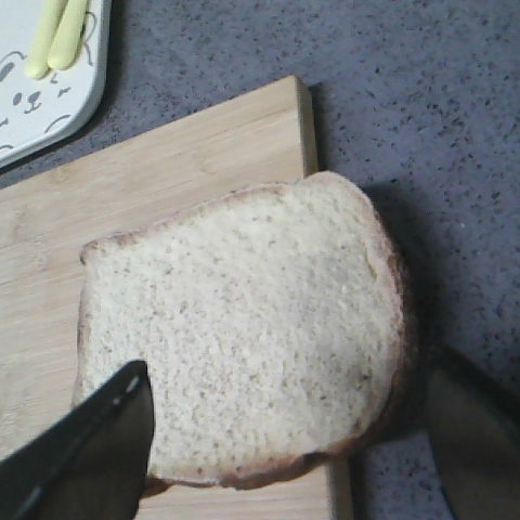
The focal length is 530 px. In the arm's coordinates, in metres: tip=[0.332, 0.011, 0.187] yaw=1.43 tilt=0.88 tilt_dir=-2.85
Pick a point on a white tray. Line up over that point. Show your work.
White tray: at (0, 114)
Spot straight below the gripper: (375, 416)
Gap right in the image ≈ -0.266 m
Gap up in the image ≈ 0.226 m
Image right, in the arm's axes = (cos(yaw), sin(yaw)) = (cos(1.43), sin(1.43)) = (0.140, 0.990)
Image up, in the arm's axes = (-sin(yaw), cos(yaw)) = (-0.990, 0.140)
Move = gap right × image right + gap up × image up = -0.266 × (0.140, 0.990) + 0.226 × (-0.990, 0.140) = (-0.261, -0.232) m
Goal = tip + move = (0.332, 0.011) + (-0.261, -0.232) = (0.071, -0.221) m
Length of the move = √((-0.261)² + (-0.232)²) = 0.349 m
Lined up before the move (within 0.02 m)? 0.349 ≥ 0.02, so no
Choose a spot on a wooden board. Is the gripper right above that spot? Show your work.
Wooden board: at (10, 244)
Spot straight below the gripper: (375, 416)
Gap right in the image ≈ -0.207 m
Gap up in the image ≈ 0.107 m
Image right, in the arm's axes = (cos(yaw), sin(yaw)) = (cos(1.43), sin(1.43)) = (0.140, 0.990)
Image up, in the arm's axes = (-sin(yaw), cos(yaw)) = (-0.990, 0.140)
Move = gap right × image right + gap up × image up = -0.207 × (0.140, 0.990) + 0.107 × (-0.990, 0.140) = (-0.135, -0.190) m
Goal = tip + move = (0.332, 0.011) + (-0.135, -0.190) = (0.197, -0.179) m
Length of the move = √((-0.135)² + (-0.190)²) = 0.233 m
Lined up (within 0.02 m)? 0.233 ≥ 0.02, so no
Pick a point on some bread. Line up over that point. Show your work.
Bread: at (260, 302)
Spot straight below the gripper: (375, 416)
Gap right in the image ≈ -0.039 m
Gap up in the image ≈ 0.041 m
Image right, in the arm's axes = (cos(yaw), sin(yaw)) = (cos(1.43), sin(1.43)) = (0.140, 0.990)
Image up, in the arm's axes = (-sin(yaw), cos(yaw)) = (-0.990, 0.140)
Move = gap right × image right + gap up × image up = -0.039 × (0.140, 0.990) + 0.041 × (-0.990, 0.140) = (-0.046, -0.033) m
Goal = tip + move = (0.332, 0.011) + (-0.046, -0.033) = (0.286, -0.022) m
Length of the move = √((-0.046)² + (-0.033)²) = 0.057 m
Lined up before the move (within 0.02 m)? 0.057 ≥ 0.02, so no
